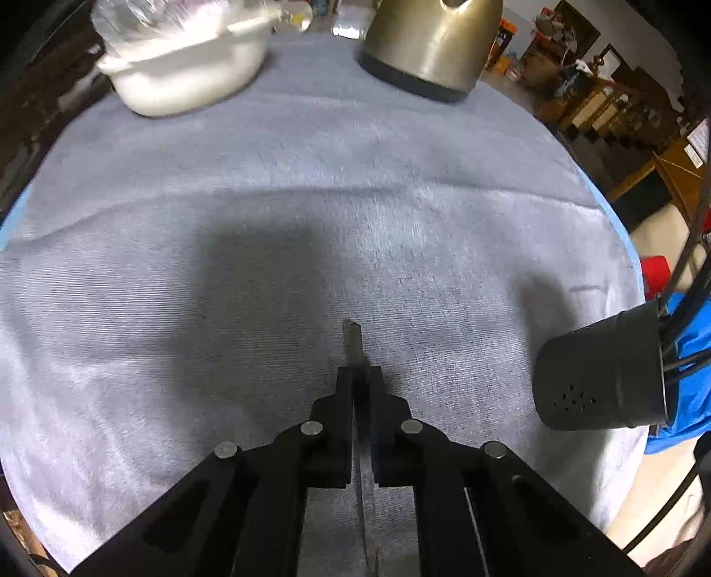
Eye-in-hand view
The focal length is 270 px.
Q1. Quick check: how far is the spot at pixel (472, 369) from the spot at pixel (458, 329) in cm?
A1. Measured in 3D, the distance from the spot at pixel (472, 369) to the spot at pixel (458, 329) is 2.5 cm.

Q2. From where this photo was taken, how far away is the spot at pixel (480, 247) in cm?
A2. The distance from the camera to the spot at pixel (480, 247) comes out to 17.6 cm.

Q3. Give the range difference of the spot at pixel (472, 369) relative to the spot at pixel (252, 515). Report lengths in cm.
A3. Relative to the spot at pixel (252, 515), the spot at pixel (472, 369) is further back by 10.0 cm.

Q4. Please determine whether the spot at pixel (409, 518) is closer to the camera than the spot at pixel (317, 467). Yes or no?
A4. no

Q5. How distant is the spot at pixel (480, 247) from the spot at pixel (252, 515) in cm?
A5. Going straight from the spot at pixel (252, 515) to the spot at pixel (480, 247) covers 19.4 cm.

